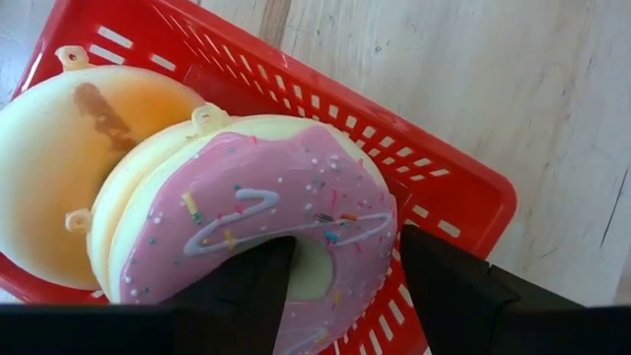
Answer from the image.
If a spotlight crossed the photo starting at the right edge, would it light the round yellow bun after or before lighting the centre? Answer: After.
Would the NumPy slice img[:, img.shape[1] // 2:] include the round yellow bun? Answer: No.
